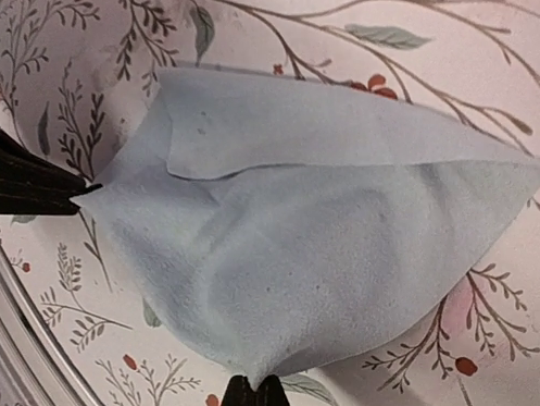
Input: Camera distance of the spot at pixel (538, 321) in centimeters? Answer in JSON.
Output: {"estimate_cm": 9.3}
Input: What's the straight distance from the spot at pixel (399, 294) over to the spot at pixel (340, 257) in centimeters? Answer in JSON.
Output: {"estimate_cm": 2.1}
Input: Measure how far the spot at pixel (538, 321) and the spot at pixel (312, 46) are from each other. In centimeters, please. Answer in JSON.
Output: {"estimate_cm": 11.8}
Input: Find the distance between the spot at pixel (291, 222) and the spot at pixel (536, 221). In centimeters, please. Answer in JSON.
Output: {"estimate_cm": 7.8}
Input: distance camera the spot at pixel (291, 222)
In centimeters, please. Answer in JSON.
Output: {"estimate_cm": 11.6}
Input: Can you tell if the spot at pixel (536, 221) is more than 5 centimeters away from the camera? Answer in JSON.
Output: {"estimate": true}
Input: depth from camera for the spot at pixel (340, 257)
In centimeters, please. Answer in JSON.
Output: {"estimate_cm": 10.9}
Input: Pick the farther one: the spot at pixel (312, 46) or the spot at pixel (536, 195). Answer in JSON.
Output: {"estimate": "spot at pixel (312, 46)"}
